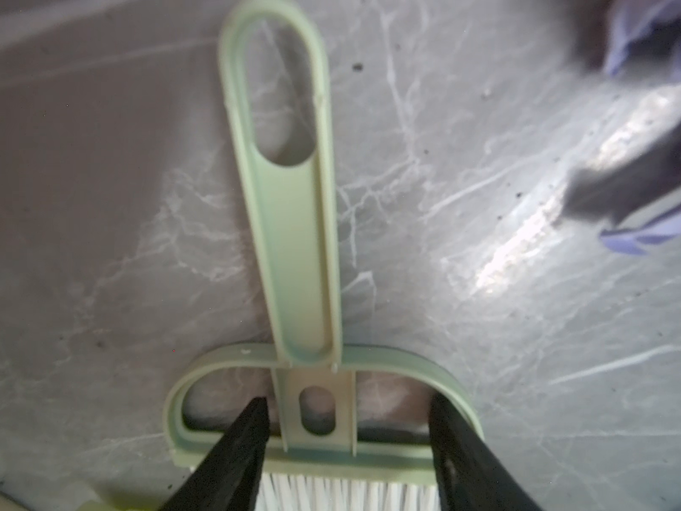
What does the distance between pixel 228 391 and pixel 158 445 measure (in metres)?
0.047

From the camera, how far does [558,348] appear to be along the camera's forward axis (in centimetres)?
8.1

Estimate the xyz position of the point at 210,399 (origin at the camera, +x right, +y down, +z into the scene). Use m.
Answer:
(-0.046, 0.048, 0.105)

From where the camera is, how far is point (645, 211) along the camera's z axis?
6.3 centimetres

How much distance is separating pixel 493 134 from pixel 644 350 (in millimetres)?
75

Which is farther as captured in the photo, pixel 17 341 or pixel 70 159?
pixel 17 341

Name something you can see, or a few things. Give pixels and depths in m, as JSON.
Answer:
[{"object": "pale green brush", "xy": [292, 247], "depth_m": 0.073}]

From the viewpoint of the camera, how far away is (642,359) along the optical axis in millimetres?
80

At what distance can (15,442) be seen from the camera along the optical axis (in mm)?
128

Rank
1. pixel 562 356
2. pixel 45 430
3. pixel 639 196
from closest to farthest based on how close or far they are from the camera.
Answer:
1. pixel 639 196
2. pixel 562 356
3. pixel 45 430

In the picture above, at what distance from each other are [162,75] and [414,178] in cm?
5.9

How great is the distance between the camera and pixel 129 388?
4.18 inches

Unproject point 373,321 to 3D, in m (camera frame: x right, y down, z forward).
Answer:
(0.010, 0.018, 0.084)

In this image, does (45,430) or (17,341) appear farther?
(45,430)

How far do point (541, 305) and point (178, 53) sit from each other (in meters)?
0.104

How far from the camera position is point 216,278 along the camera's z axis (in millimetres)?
83

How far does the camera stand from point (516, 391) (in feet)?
0.294

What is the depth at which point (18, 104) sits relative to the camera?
0.068 metres
